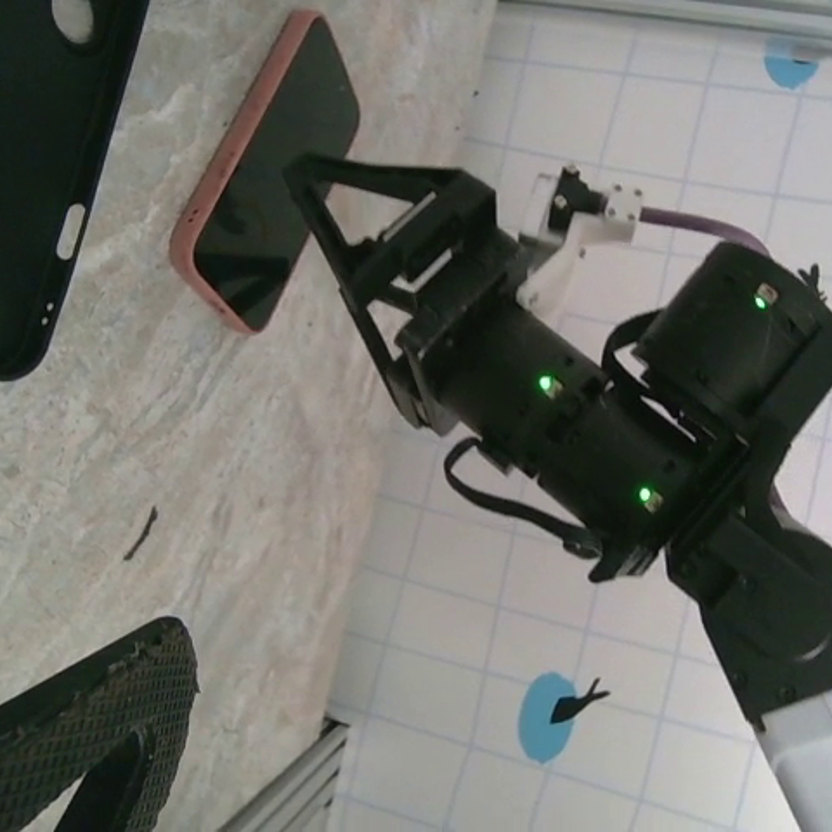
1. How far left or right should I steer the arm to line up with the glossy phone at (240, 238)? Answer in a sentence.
In the left-right direction, the glossy phone at (240, 238) is displaced from the claw by 12.3 cm to the left.
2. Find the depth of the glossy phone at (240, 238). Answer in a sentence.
From the viewpoint of this photo, the glossy phone at (240, 238) is 30.3 cm away.
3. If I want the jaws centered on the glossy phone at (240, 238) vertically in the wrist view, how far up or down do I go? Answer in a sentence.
Aligning the fingers with the glossy phone at (240, 238), as seen in the wrist camera, takes a vertical move of 0.5 cm up.
